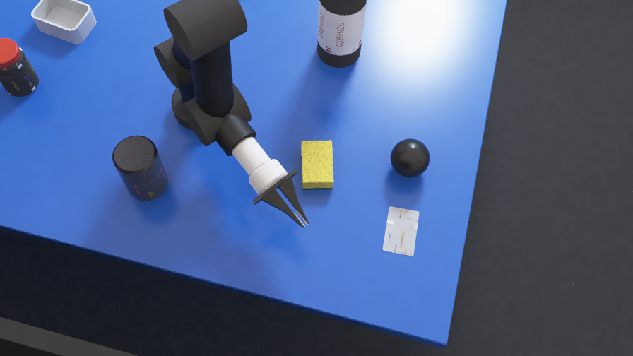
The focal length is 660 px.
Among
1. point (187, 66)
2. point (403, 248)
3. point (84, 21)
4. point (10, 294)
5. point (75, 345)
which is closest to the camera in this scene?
point (75, 345)

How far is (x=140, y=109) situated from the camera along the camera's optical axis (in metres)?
1.27

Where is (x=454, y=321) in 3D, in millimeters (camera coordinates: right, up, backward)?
(355, -368, -1706)

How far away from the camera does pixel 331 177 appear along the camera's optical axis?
117.4cm

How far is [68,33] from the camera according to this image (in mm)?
1310

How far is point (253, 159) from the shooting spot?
1072 millimetres

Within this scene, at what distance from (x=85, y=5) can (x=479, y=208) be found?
3.746ft

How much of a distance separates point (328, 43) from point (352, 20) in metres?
0.08

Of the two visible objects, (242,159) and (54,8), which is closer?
(242,159)

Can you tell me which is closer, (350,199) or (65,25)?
(350,199)

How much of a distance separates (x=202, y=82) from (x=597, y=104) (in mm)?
1453

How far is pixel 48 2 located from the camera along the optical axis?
1352mm

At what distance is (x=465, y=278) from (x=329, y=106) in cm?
72.9

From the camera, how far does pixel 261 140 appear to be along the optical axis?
1.24 meters

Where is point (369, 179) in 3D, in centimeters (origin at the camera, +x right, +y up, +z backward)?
(9.6, -0.2, -120.9)

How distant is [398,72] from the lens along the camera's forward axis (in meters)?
1.32

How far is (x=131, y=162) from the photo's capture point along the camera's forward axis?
42.98 inches
